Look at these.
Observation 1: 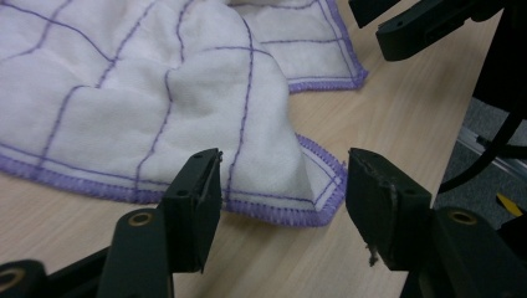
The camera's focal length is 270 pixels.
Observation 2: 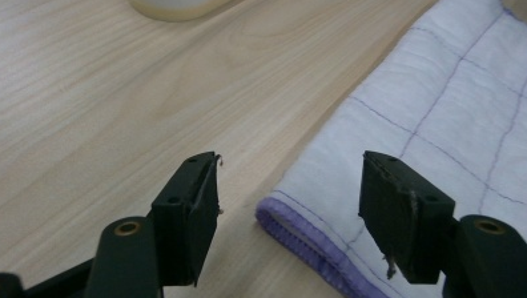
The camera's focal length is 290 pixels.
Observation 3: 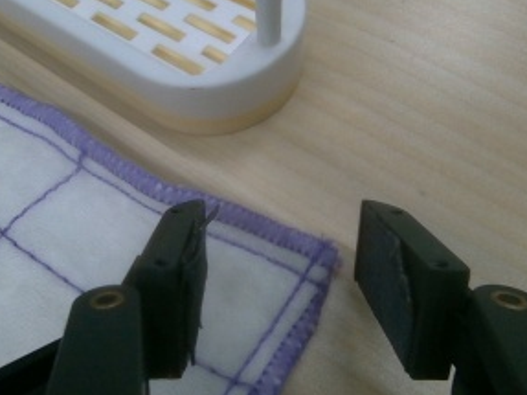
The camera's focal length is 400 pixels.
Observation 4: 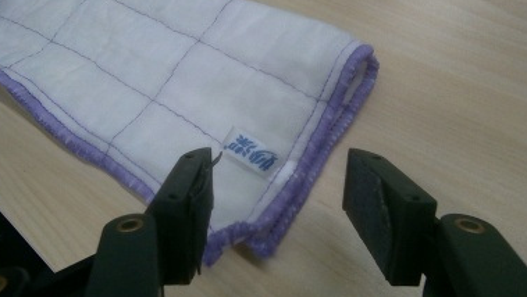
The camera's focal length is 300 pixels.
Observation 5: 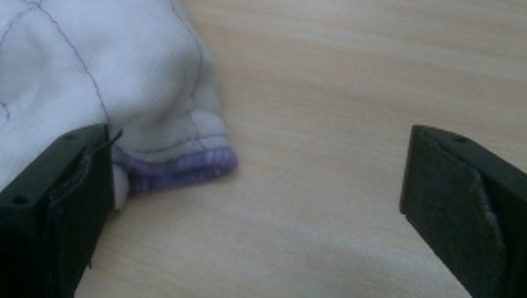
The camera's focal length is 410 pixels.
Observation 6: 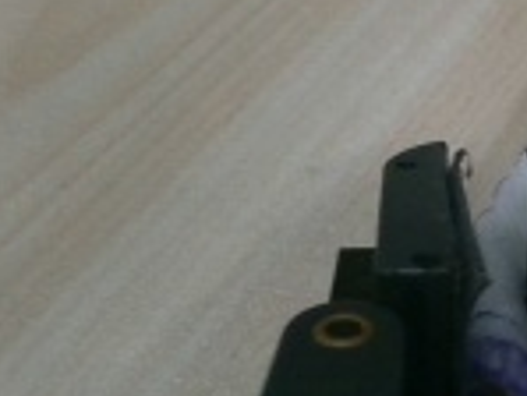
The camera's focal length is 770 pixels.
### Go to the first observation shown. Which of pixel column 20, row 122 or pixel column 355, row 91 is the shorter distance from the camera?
pixel column 20, row 122

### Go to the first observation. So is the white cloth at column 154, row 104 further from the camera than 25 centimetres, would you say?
No.

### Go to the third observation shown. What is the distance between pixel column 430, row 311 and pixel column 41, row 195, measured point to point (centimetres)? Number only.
12.3

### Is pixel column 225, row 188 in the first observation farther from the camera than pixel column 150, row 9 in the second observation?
No.

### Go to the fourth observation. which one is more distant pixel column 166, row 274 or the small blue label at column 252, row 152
small blue label at column 252, row 152

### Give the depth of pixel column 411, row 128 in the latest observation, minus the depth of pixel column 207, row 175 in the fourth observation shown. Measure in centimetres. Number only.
4.0

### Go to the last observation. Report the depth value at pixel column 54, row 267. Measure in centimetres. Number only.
12.1

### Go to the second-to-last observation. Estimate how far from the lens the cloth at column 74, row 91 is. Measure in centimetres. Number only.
11.9

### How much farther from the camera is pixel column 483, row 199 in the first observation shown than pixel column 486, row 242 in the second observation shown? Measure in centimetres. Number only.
102.0

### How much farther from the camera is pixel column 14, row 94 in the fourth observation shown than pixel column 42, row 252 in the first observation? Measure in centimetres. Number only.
7.0

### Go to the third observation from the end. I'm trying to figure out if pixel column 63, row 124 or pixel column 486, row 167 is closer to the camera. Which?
pixel column 486, row 167

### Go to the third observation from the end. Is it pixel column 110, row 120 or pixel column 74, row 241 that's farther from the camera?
pixel column 110, row 120

